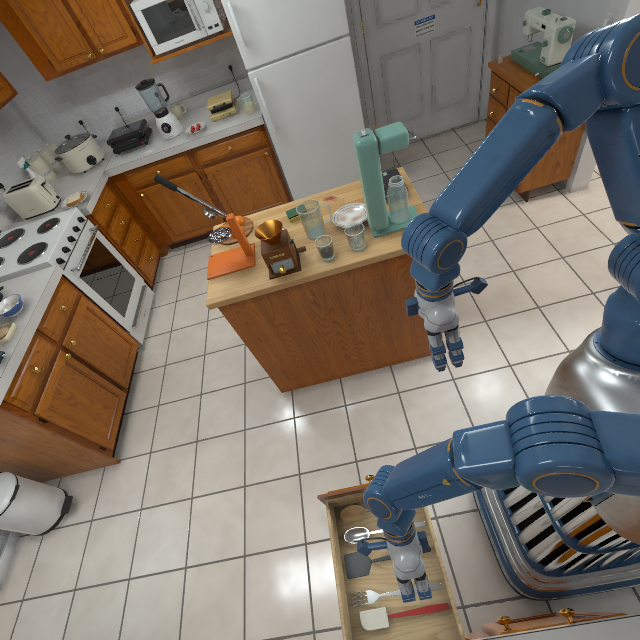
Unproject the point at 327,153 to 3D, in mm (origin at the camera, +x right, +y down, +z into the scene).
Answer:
(58, -1277, 2792)

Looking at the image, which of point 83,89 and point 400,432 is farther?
point 83,89

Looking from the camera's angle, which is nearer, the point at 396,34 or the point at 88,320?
the point at 88,320

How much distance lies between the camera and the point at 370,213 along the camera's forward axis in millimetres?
1436

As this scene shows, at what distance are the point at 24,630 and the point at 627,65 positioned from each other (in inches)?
113.55

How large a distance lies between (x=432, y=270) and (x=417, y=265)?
6.0cm

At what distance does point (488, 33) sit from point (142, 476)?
4.081m

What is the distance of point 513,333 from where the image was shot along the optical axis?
2052mm

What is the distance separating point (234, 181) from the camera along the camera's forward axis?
2.958 m

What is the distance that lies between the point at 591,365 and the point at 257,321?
1.271 meters

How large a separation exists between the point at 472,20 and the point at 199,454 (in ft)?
12.251

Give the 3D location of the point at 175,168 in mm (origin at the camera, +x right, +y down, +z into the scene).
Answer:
(-1115, -1169, 2808)

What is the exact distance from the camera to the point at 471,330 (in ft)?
6.992

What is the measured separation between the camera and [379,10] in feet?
8.977

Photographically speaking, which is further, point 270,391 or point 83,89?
point 83,89

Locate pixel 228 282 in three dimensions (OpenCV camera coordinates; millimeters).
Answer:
(-397, -163, 1581)

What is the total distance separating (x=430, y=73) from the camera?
310.4cm

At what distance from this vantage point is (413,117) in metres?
3.360

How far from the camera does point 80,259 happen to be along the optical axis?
2237 millimetres

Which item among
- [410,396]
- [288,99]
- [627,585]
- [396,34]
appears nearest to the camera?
[627,585]

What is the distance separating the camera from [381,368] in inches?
83.98

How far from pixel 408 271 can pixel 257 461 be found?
1288 millimetres

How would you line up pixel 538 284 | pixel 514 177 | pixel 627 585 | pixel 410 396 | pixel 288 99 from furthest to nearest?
pixel 288 99 → pixel 538 284 → pixel 410 396 → pixel 627 585 → pixel 514 177
